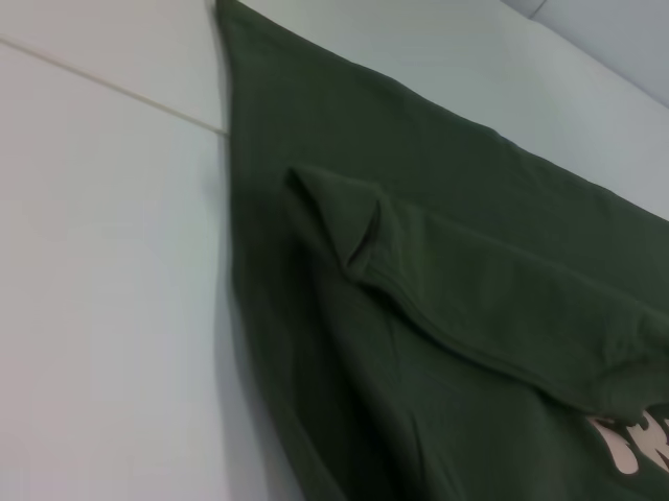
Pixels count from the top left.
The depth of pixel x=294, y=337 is 0.251m.
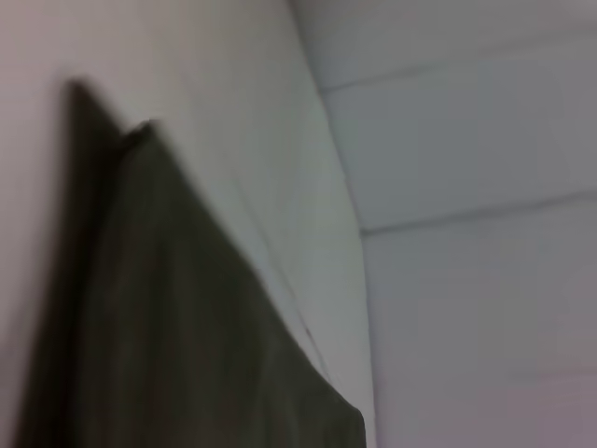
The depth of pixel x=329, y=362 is 0.721m.
